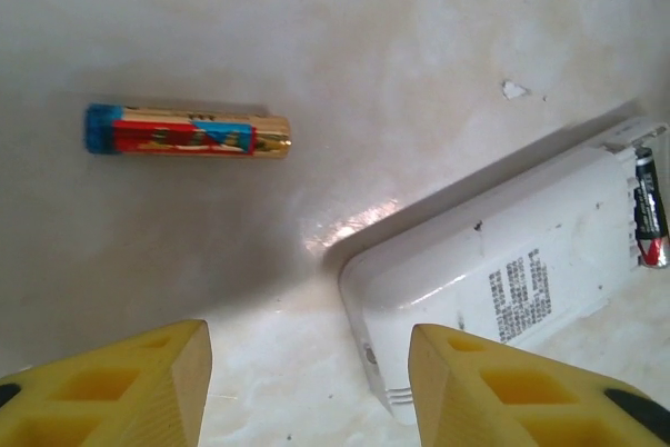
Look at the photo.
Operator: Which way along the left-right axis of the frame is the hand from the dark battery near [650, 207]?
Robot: left
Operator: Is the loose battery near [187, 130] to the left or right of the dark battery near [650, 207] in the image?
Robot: left
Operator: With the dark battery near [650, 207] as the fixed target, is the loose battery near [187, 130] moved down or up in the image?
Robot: down
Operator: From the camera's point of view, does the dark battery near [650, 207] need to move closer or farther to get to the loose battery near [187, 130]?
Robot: closer
